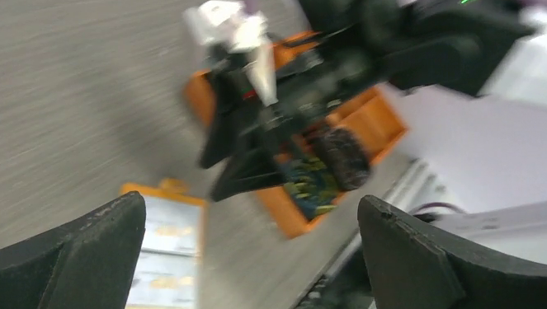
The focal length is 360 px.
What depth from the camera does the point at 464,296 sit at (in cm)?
7.5

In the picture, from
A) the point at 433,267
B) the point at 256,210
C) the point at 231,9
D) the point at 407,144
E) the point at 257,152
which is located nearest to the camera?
the point at 433,267

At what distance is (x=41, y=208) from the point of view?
35.5cm

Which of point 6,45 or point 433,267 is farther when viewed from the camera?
point 6,45

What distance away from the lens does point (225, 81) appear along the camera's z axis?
0.968 ft

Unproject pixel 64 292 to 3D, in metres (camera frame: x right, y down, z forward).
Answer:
(-0.050, 0.033, 0.083)

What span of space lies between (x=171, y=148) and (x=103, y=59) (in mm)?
149

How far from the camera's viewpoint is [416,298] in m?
0.096

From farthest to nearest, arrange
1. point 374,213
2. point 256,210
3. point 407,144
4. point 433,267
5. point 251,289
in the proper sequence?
point 407,144 > point 256,210 > point 251,289 > point 374,213 > point 433,267

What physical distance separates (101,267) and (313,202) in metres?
0.396

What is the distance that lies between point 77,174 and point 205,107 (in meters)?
0.183

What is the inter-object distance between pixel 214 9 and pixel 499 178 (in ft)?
2.106

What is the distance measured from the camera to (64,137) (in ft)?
1.300

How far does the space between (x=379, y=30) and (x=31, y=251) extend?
0.253 meters

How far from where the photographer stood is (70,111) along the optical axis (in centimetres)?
41.1

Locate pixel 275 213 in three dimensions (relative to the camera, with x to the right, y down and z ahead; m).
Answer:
(0.002, 0.082, 0.490)

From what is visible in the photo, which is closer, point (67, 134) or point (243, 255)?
point (67, 134)

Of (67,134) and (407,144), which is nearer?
(67,134)

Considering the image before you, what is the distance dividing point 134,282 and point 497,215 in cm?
38.7

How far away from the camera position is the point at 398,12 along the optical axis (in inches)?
10.44

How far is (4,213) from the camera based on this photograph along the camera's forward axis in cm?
33.6

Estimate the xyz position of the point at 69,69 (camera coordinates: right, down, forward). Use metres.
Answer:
(-0.254, -0.106, 0.431)

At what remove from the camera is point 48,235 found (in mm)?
94
